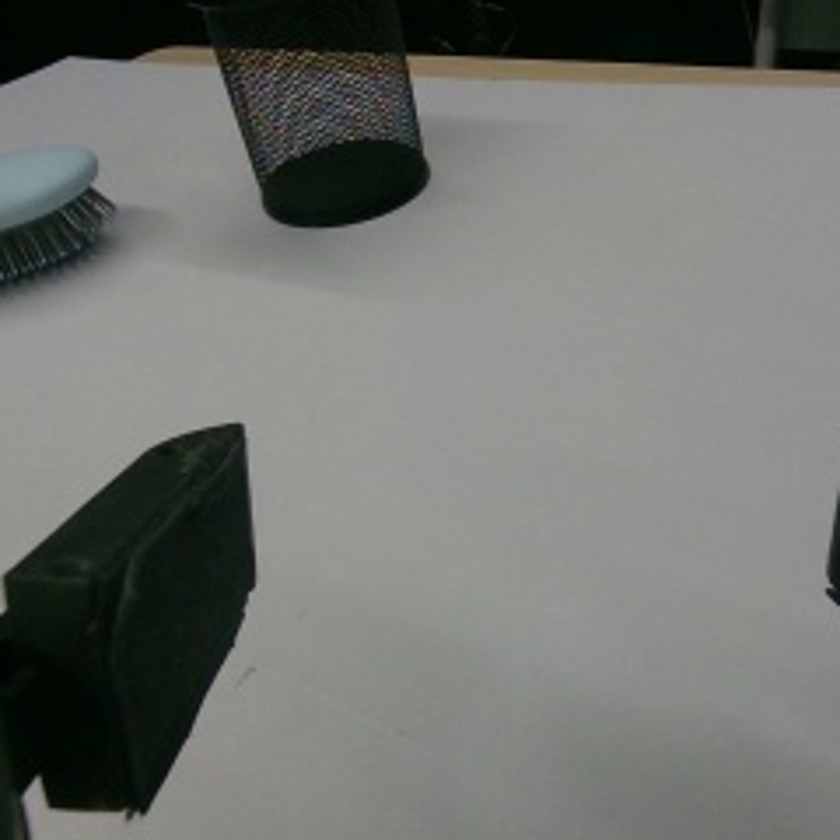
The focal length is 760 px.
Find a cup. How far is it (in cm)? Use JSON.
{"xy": [313, 61], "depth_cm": 30.0}
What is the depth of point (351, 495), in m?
0.22
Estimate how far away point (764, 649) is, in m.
0.17
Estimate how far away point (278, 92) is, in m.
0.31
